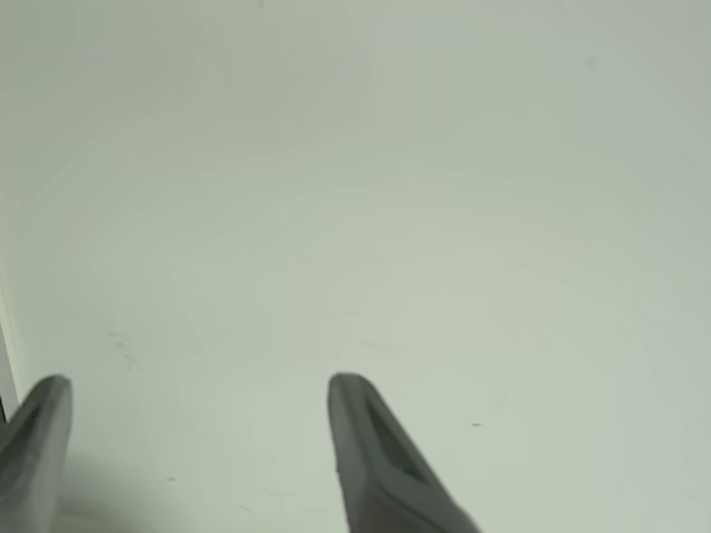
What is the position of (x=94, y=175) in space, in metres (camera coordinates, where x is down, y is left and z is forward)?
(-0.089, 0.240, 0.586)

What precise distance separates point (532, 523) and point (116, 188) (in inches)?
23.69

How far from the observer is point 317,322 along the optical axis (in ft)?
2.163

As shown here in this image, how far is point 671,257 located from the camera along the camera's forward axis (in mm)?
638

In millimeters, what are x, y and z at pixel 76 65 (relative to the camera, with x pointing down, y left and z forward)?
(-175, 236, 544)

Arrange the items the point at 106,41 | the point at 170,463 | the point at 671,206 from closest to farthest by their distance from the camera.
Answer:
the point at 106,41 → the point at 671,206 → the point at 170,463

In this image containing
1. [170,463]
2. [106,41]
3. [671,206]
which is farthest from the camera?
[170,463]

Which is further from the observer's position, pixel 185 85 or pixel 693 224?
pixel 693 224

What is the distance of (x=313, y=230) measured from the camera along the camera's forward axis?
0.616 metres

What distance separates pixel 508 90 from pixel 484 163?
0.191ft

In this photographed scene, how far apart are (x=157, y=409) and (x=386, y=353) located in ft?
0.876

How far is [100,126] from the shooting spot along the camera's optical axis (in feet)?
1.861

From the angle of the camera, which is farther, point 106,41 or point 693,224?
point 693,224

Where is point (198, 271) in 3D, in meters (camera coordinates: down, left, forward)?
(0.002, 0.153, 0.633)

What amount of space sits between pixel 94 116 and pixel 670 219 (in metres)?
0.498

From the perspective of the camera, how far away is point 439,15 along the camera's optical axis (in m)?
0.544

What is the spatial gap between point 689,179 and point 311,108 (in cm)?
31.0

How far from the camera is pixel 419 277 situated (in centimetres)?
64.1

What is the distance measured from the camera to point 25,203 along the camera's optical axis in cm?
59.5

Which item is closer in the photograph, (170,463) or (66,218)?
(66,218)

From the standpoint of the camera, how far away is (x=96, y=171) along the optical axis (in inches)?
22.98

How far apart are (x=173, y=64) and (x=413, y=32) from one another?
7.48 inches

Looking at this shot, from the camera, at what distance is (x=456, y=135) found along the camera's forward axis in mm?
584
